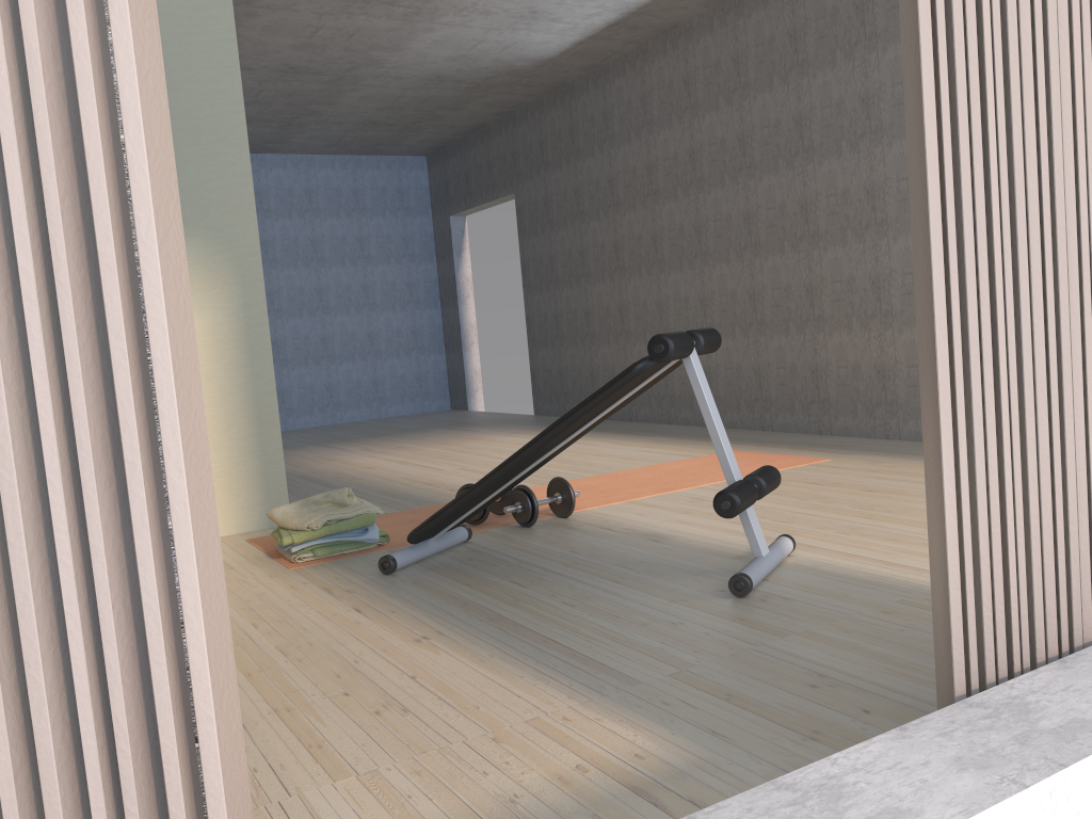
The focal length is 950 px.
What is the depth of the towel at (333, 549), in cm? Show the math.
Edges: (287, 558), (389, 538)
Physical size ≈ 41.5 cm
Apparent size = √((389 − 287)² + (558 − 538)²) = 104 px
Distance from the camera = focal length × physical size / apparent size = 950 × 41.5 / 104 = 379.1 cm
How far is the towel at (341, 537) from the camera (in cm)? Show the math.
Edges: (283, 552), (378, 529)
Physical size ≈ 39.1 cm
Apparent size = √((378 − 283)² + (552 − 529)²) = 98 px
Distance from the camera = focal length × physical size / apparent size = 950 × 39.1 / 98 = 379.0 cm
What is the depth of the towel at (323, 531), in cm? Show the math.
Edges: (272, 536), (374, 520)
Physical size ≈ 40.9 cm
Apparent size = √((374 − 272)² + (536 − 520)²) = 103 px
Distance from the camera = focal length × physical size / apparent size = 950 × 40.9 / 103 = 377.2 cm
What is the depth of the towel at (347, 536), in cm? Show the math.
Edges: (282, 550), (377, 527)
Physical size ≈ 38.8 cm
Apparent size = √((377 − 282)² + (550 − 527)²) = 98 px
Distance from the camera = focal length × physical size / apparent size = 950 × 38.8 / 98 = 376.1 cm
